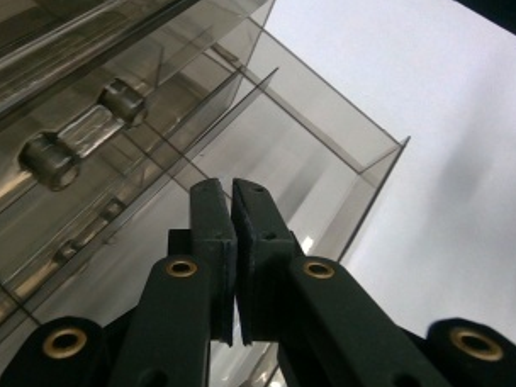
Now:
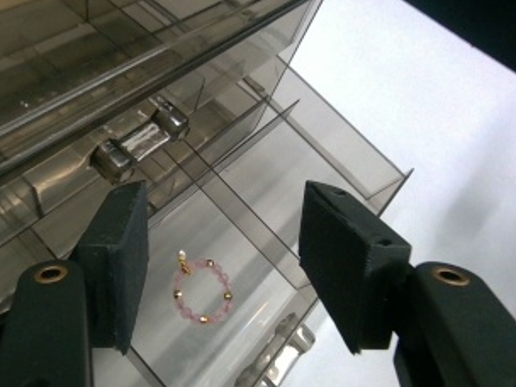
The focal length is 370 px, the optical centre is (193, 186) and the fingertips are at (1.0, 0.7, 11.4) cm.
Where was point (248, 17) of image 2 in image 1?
out of view
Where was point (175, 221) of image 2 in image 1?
[147, 217]
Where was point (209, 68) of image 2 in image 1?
[167, 35]
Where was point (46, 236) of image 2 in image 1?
out of view
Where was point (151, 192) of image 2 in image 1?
[119, 186]
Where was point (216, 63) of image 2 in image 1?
[175, 29]
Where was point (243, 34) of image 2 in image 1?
out of view
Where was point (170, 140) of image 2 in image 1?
[124, 127]
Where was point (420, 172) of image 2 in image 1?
[411, 137]
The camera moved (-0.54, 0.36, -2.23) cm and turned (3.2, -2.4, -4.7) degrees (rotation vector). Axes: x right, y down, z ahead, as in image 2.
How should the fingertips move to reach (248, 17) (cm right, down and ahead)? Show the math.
Match in image 1: out of view, so can't triangulate
Estimated depth ≈ 13.3 cm
Right of the camera = (x − centre x) × depth ÷ focal length = (248 − 193) × 13.3 ÷ 370 = 2.0 cm
Down from the camera = (y − centre y) × depth ÷ focal length = (17 − 186) × 13.3 ÷ 370 = -6.1 cm
From the fingertips = (right, down, depth) − fingertips = (2.0, -6.1, 13.3) − (1.0, 0.7, 11.4) = (1.0, -6.8, 1.9) cm
Would closing now pinch that exact spot? no
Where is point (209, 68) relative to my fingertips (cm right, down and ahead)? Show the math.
Match in image 1: (167, 35)
Lens distortion: small
Corrected for the turn = (167, 35) rotated by (-3.2, 2.4, 4.7) degrees = (194, 58)
Parallax in x = 194 − 209 = -15 px
Pixels from centre = 194 − 193 = 1 px
Depth = (focal length × move right − pixels from centre × move ahead) ÷ parallax = (370 × (-0.54) − 1 × (-2.23)) ÷ (-15) = (-199.8 − (-2.23)) ÷ (-15) = -197.57 ÷ (-15) = 13.2 cm
Right of the camera = (x − centre x) × depth ÷ focal length = (209 − 193) × 13.2 ÷ 370 = 0.6 cm
Down from the camera = (y − centre y) × depth ÷ focal length = (68 − 186) × 13.2 ÷ 370 = -4.2 cm
From the fingertips = (right, down, depth) − fingertips = (0.6, -4.2, 13.2) − (1.0, 0.7, 11.4) = (-0.4, -4.9, 1.8) cm
Would closing now pinch that exact spot? no
